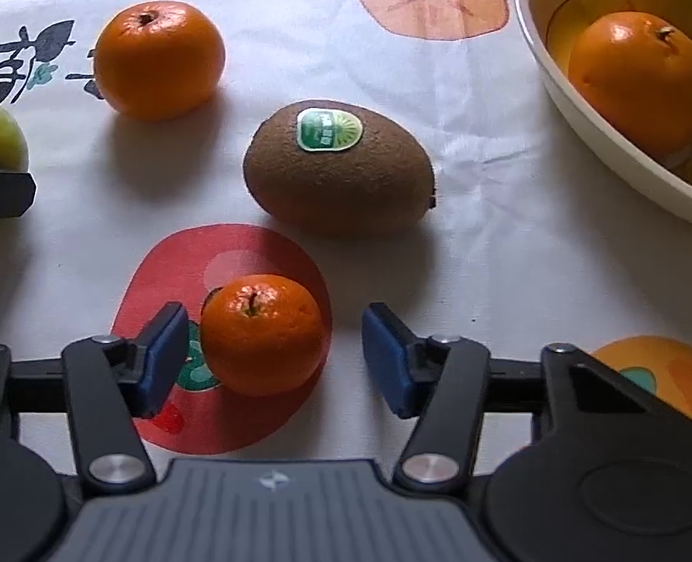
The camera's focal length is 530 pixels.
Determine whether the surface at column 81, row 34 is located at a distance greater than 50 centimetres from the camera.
No.

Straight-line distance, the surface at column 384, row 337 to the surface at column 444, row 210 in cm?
9 centimetres.

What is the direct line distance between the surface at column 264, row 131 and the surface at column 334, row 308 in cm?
6 centimetres.

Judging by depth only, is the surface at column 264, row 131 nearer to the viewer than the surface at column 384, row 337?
No.

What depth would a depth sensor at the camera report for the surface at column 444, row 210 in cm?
19 centimetres.

